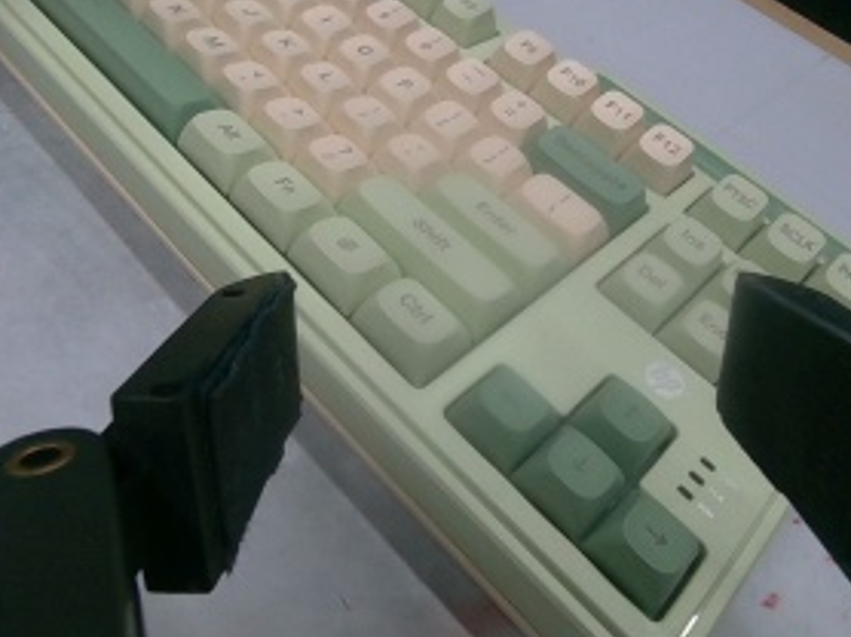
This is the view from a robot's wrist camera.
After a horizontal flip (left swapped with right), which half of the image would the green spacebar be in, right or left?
right
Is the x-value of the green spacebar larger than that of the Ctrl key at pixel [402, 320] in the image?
no
